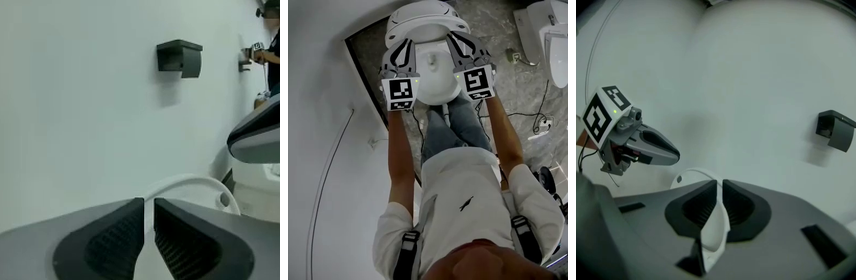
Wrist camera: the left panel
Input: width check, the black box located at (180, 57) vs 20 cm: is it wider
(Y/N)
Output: N
